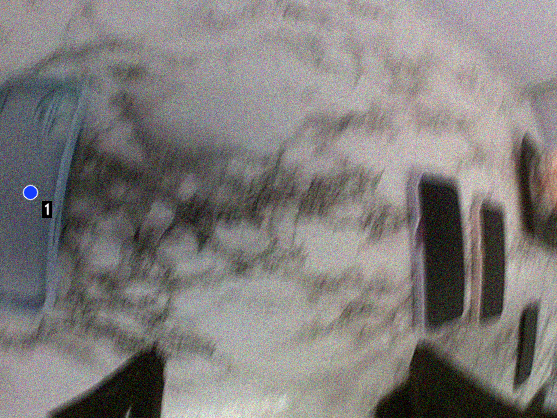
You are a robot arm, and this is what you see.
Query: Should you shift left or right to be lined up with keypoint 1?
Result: left
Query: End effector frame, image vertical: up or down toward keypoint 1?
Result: up
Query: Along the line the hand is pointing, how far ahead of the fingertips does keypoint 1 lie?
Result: 6.6 cm
